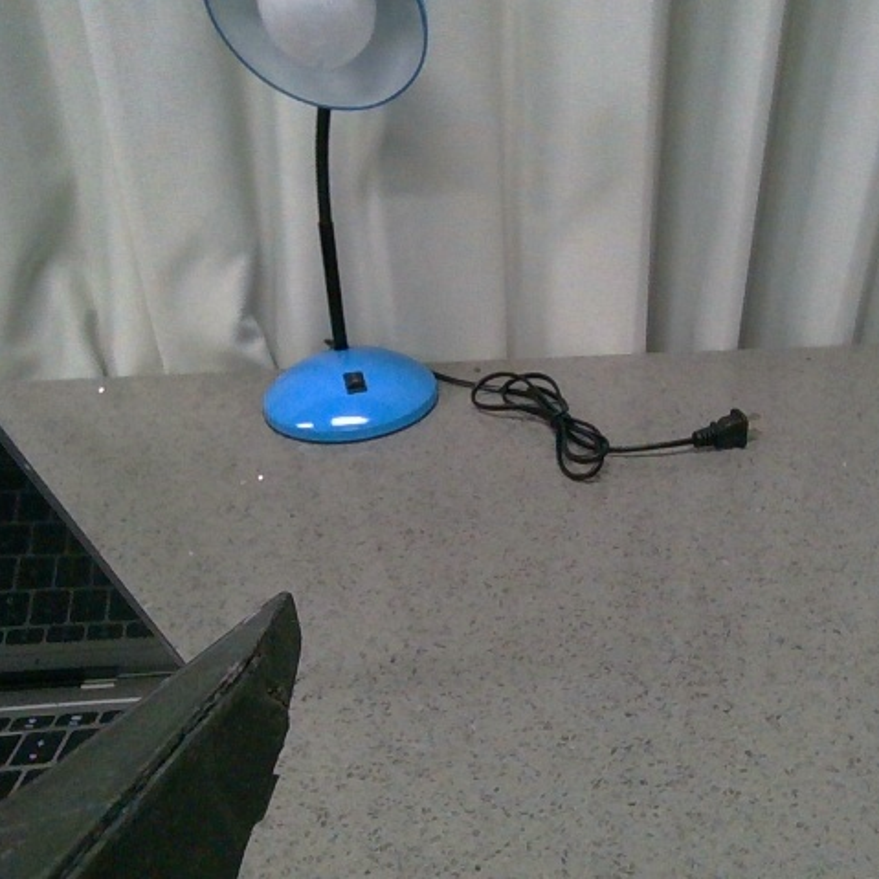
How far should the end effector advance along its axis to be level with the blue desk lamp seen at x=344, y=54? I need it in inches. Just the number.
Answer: 14.8
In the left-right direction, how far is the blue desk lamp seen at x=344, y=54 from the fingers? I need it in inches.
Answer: 4.3 left
